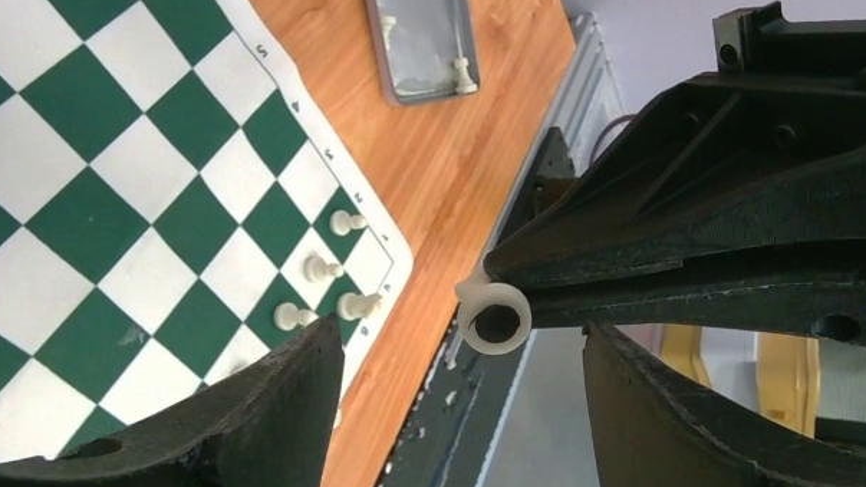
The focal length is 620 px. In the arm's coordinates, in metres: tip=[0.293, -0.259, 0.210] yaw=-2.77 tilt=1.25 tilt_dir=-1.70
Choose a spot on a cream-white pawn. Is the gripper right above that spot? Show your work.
Cream-white pawn: at (356, 306)
Where the gripper would land: (461, 327)
Gap right in the picture ~ 0.167 m (measured in the arm's xy plane; from this camera angle, the point appears left of the landing spot)
Gap up in the picture ~ 0.006 m
Picture right, in the arm's axes = (cos(yaw), sin(yaw)) = (cos(-2.77), sin(-2.77)) = (-0.932, -0.363)
Picture up, in the arm's axes = (-sin(yaw), cos(yaw)) = (0.363, -0.932)
Move = gap right * picture right + gap up * picture up = 0.167 * (-0.932, -0.363) + 0.006 * (0.363, -0.932) = (-0.153, -0.066) m
Target = tip + move = (0.293, -0.259) + (-0.153, -0.066) = (0.140, -0.325) m
Length of the move = sqrt((-0.153)**2 + (-0.066)**2) = 0.167 m
Lined up (within 0.02 m)? 0.167 >= 0.02, so no
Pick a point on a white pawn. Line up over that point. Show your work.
White pawn: at (343, 220)
Where the gripper would land: (461, 327)
Gap right in the picture ~ 0.157 m (measured in the arm's xy plane; from this camera angle, the point appears left of the landing spot)
Gap up in the picture ~ 0.060 m
Picture right, in the arm's axes = (cos(yaw), sin(yaw)) = (cos(-2.77), sin(-2.77)) = (-0.932, -0.363)
Picture up, in the arm's axes = (-sin(yaw), cos(yaw)) = (0.363, -0.932)
Move = gap right * picture right + gap up * picture up = 0.157 * (-0.932, -0.363) + 0.060 * (0.363, -0.932) = (-0.125, -0.113) m
Target = tip + move = (0.293, -0.259) + (-0.125, -0.113) = (0.168, -0.372) m
Length of the move = sqrt((-0.125)**2 + (-0.113)**2) = 0.169 m
Lined up already (within 0.02 m)? 0.169 >= 0.02, so no
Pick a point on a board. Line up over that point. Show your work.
Board: at (104, 173)
Where the gripper would land: (461, 327)
Gap right in the picture ~ 0.008 m (measured in the arm's xy plane; from this camera angle, the point appears left of the landing spot)
Gap up in the picture ~ 0.062 m
Picture right, in the arm's axes = (cos(yaw), sin(yaw)) = (cos(-2.77), sin(-2.77)) = (-0.932, -0.363)
Picture up, in the arm's axes = (-sin(yaw), cos(yaw)) = (0.363, -0.932)
Move = gap right * picture right + gap up * picture up = 0.008 * (-0.932, -0.363) + 0.062 * (0.363, -0.932) = (0.015, -0.061) m
Target = tip + move = (0.293, -0.259) + (0.015, -0.061) = (0.308, -0.320) m
Length of the move = sqrt(0.015**2 + (-0.061)**2) = 0.063 m
Lined up already (within 0.02 m)? 0.063 >= 0.02, so no
